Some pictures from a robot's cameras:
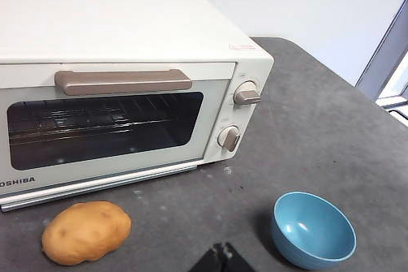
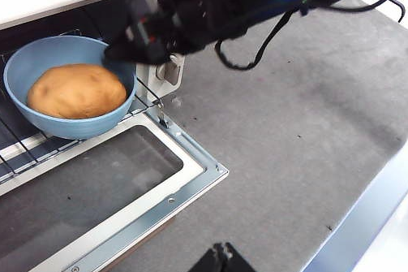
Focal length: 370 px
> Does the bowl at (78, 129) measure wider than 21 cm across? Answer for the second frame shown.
no
